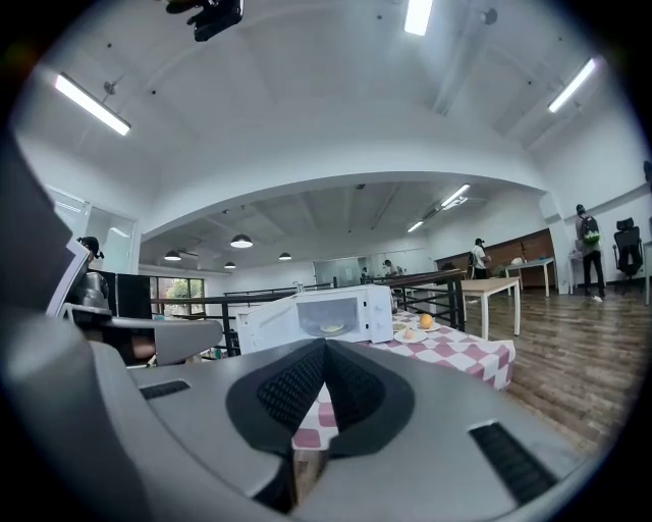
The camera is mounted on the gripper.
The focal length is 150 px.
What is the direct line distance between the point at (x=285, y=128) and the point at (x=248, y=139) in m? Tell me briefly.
approx 0.50 meters
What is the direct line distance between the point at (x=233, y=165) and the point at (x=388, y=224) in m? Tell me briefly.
approx 4.33 meters
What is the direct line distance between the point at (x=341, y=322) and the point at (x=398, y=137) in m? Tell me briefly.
approx 2.14 meters
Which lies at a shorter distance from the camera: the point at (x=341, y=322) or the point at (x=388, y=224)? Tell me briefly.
the point at (x=341, y=322)
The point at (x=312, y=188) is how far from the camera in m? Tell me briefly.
Around 1.66 meters.
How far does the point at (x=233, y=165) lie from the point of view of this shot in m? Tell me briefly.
The point at (x=233, y=165) sits about 1.57 meters away.
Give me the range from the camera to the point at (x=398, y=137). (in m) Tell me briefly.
1.49 meters or so.
